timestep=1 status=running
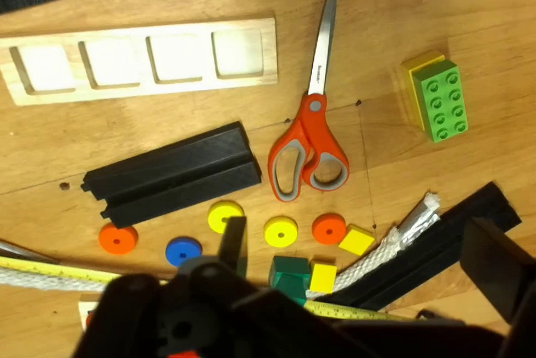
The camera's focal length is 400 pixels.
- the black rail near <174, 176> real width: 64 millimeters
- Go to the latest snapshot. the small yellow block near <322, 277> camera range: 461 millimeters
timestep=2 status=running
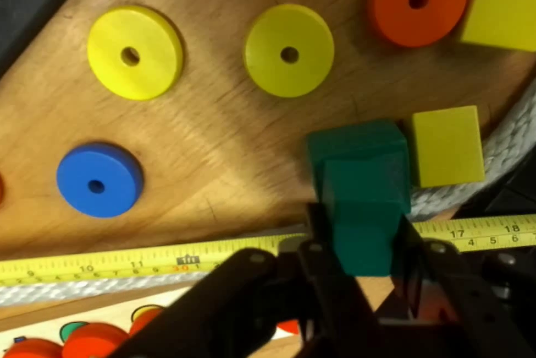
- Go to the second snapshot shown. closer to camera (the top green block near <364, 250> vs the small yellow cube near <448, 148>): The top green block
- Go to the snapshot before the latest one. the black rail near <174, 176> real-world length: 151 millimeters
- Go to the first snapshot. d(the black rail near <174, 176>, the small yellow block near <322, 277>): 204 millimeters
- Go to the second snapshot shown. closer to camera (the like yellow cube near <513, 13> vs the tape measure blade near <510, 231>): The like yellow cube
